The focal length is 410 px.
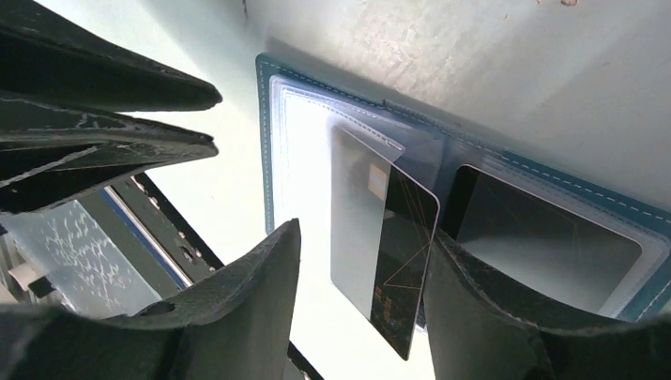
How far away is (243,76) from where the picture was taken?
0.18m

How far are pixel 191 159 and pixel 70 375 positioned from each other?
0.433ft

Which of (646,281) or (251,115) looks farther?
(251,115)

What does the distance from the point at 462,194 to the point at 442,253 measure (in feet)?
0.11

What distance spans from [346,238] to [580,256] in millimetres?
90

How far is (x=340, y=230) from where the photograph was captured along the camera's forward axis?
0.18m

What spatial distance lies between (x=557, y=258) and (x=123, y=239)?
0.35 meters

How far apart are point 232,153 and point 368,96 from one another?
0.312ft

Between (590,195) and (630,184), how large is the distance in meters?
0.01

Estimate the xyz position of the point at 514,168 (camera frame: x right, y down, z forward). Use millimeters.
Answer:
(56, -7, 122)

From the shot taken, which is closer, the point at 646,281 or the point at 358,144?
the point at 646,281

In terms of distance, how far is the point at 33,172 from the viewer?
142 millimetres

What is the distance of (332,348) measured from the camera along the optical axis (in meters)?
0.25

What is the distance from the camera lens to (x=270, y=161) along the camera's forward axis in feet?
0.64

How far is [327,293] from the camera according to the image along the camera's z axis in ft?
0.73

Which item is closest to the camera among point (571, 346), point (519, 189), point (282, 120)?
point (571, 346)

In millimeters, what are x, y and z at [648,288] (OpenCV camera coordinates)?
(92, 29, 112)

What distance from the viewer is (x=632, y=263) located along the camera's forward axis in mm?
111

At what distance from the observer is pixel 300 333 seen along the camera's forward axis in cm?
26.3

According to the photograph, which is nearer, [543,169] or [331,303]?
[543,169]

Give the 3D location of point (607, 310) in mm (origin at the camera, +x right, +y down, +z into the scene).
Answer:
(86, 38, 121)

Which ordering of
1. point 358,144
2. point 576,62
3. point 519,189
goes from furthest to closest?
point 358,144 → point 519,189 → point 576,62

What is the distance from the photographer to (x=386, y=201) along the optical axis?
0.477 ft
